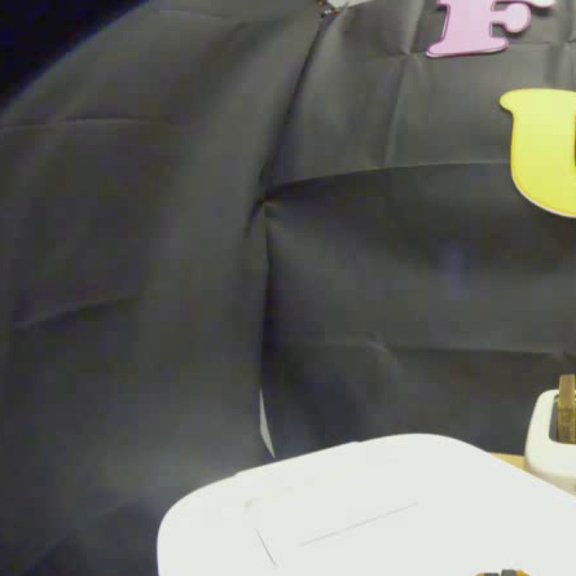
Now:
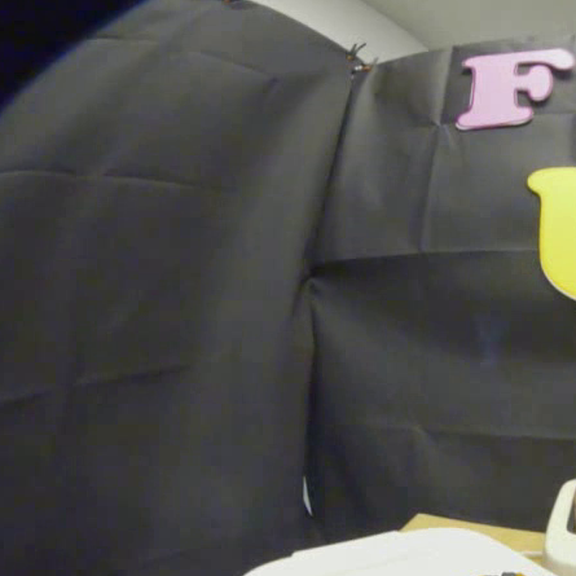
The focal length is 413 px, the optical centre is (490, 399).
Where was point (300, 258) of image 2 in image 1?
[256, 182]
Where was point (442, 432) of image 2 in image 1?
[405, 353]
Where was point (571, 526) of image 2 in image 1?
[554, 434]
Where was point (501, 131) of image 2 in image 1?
[474, 58]
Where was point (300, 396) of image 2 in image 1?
[255, 324]
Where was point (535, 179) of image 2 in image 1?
[508, 98]
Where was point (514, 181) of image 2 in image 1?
[486, 101]
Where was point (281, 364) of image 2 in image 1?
[235, 290]
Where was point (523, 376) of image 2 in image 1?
[491, 290]
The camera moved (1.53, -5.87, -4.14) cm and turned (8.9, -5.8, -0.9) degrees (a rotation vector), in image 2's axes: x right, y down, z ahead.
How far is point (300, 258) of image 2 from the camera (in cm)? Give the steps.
Same point in image 1: (256, 182)
Lens distortion: too large to triangulate
Depth by eye: about 85.9 cm
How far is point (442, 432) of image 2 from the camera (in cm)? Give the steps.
Same point in image 1: (405, 353)
Lens distortion: too large to triangulate
Depth by eye: about 84.5 cm
